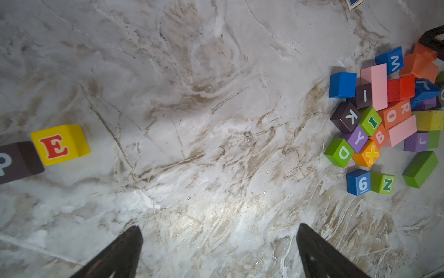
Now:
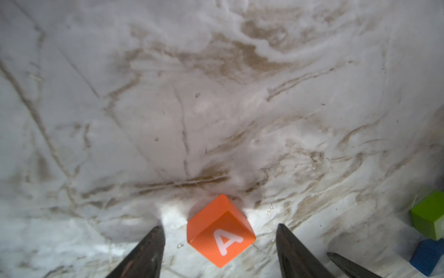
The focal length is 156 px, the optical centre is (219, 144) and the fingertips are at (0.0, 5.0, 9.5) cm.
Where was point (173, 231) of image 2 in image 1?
[183, 189]
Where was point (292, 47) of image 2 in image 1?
[216, 90]
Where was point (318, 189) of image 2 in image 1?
[256, 151]
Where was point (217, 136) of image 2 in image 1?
[193, 135]
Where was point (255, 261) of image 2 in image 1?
[235, 203]
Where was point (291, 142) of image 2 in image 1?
[230, 130]
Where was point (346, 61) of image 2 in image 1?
[243, 88]
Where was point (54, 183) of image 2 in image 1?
[126, 172]
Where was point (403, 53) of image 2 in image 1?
[270, 77]
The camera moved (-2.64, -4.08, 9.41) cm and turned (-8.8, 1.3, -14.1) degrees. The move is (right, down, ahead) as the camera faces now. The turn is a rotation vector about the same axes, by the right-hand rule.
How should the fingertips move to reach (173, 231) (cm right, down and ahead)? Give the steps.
Match in image 1: (183, 189)
Lens distortion: small
With the camera's turn undone = (183, 189) rotated by (8.8, -1.3, 14.1) degrees = (174, 154)
Disparity in y = 154 - 231 = -77 px
Pixels from centre = 154 - 144 = 10 px
Depth = (focal length * move down - pixels from centre * move ahead) / disparity = (156 * (-4.08) - 10 * 9.41) / (-77) = (-636.48 - 94.1) / (-77) = -730.58 / (-77) = 9.5 cm
Right of the camera: about -2.8 cm
Down from the camera: about 4.9 cm
From the fingertips = (right, down, depth) - fingertips = (-2.8, 4.9, 9.5) - (0.0, 5.0, 9.5) = (-2.8, -0.1, 0.0) cm
Between the fingers? maybe
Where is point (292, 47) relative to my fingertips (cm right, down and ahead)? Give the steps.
Match in image 1: (216, 90)
Lens distortion: small
With the camera's turn undone = (216, 90) rotated by (8.8, -1.3, 14.1) degrees = (229, 62)
Disparity in x = 229 - 292 = -63 px
Pixels from centre = 229 - 219 = 10 px
Depth = (focal length * move right - pixels from centre * move ahead) / disparity = (156 * (-2.64) - 10 * 9.41) / (-63) = (-411.84 - 94.1) / (-63) = -505.94 / (-63) = 8.0 cm
Right of the camera: about 3.8 cm
Down from the camera: about -4.7 cm
From the fingertips = (right, down, depth) - fingertips = (3.8, -4.7, 8.0) - (0.0, 5.0, 9.5) = (3.8, -9.7, -1.5) cm
Between the fingers? no
